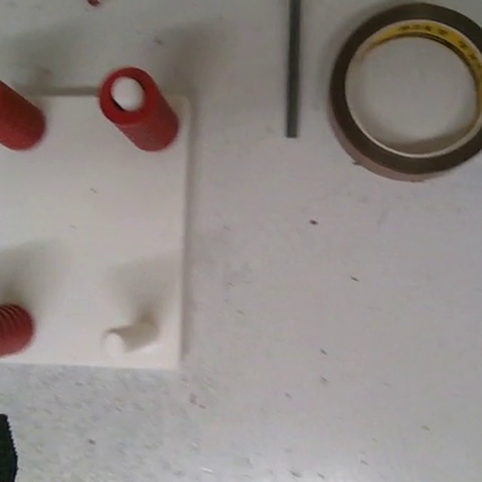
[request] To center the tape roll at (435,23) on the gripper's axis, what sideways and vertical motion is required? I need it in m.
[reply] 0.106 m right; 0.058 m up
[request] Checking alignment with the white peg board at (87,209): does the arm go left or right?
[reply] left
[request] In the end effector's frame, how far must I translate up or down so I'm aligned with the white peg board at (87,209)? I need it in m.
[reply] 0.041 m down
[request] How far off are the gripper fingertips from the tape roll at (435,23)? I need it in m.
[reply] 0.283 m
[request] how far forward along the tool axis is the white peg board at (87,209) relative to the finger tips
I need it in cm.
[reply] 21.2 cm
